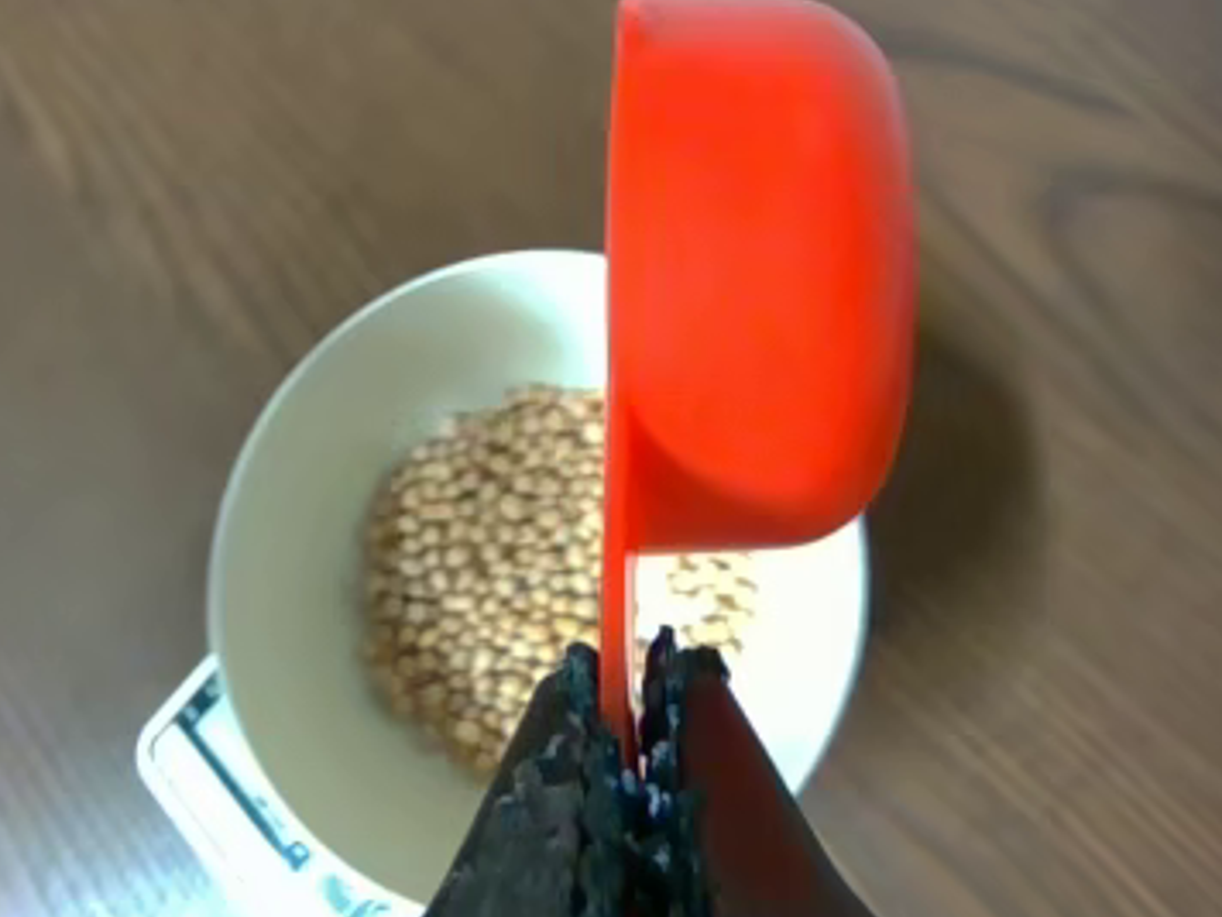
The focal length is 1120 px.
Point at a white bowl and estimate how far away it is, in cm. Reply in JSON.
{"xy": [485, 327], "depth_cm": 32.6}
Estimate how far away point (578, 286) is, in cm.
31.0
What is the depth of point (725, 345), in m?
0.094
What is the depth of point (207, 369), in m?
0.426
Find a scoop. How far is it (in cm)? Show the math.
Location: (760, 211)
Endpoints: (607, 377), (906, 380)
Apparent size = sqrt((906 - 607)^2 + (380 - 377)^2) = 299 px
Actual size ≈ 2.6 cm
Depth = focal length * actual size / apparent size = 1120 * 2.6 / 299 = 9.7 cm
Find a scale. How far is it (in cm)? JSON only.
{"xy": [317, 915], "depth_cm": 34.8}
